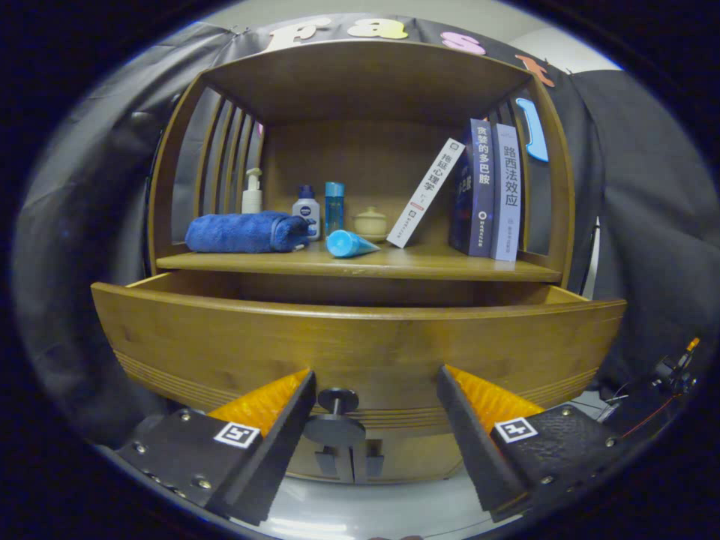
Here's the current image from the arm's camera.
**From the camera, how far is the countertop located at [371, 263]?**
10.0 inches.

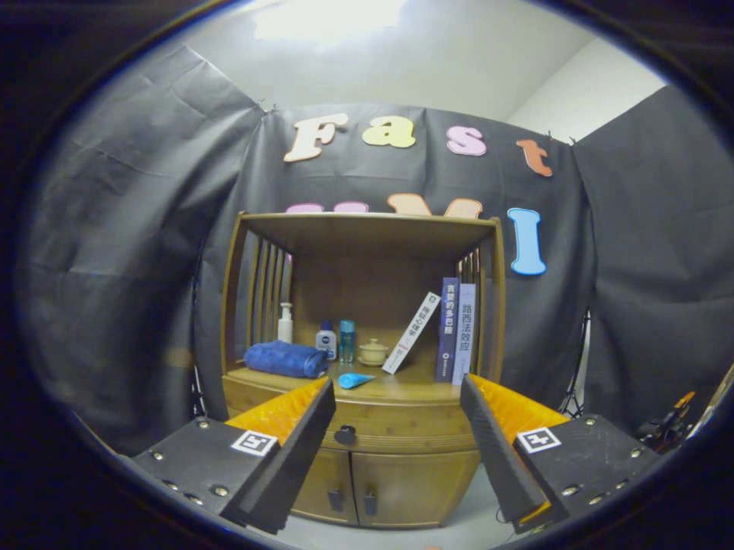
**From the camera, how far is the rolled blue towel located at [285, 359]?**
19.2 inches.

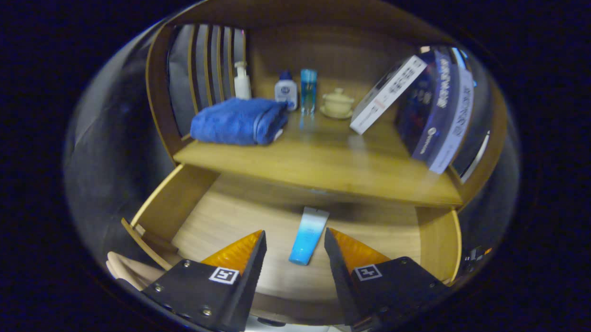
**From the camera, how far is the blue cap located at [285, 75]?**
13.5 inches.

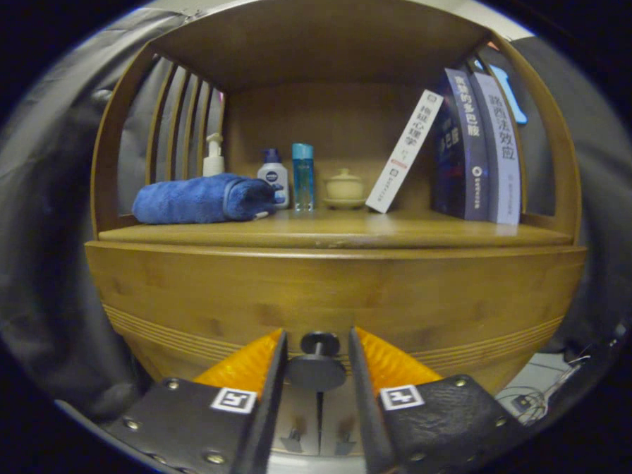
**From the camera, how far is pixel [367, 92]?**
17.4 inches.

